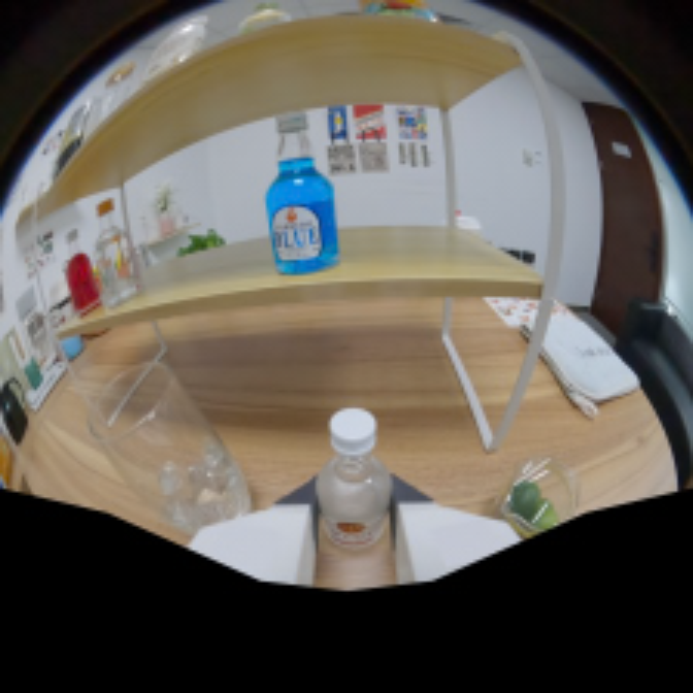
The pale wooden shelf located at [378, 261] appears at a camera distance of 16 cm.
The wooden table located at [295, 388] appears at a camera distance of 31 cm.
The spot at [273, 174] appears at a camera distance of 159 cm.
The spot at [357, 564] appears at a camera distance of 14 cm.
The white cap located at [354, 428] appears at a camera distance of 9 cm.
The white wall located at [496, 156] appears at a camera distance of 137 cm.
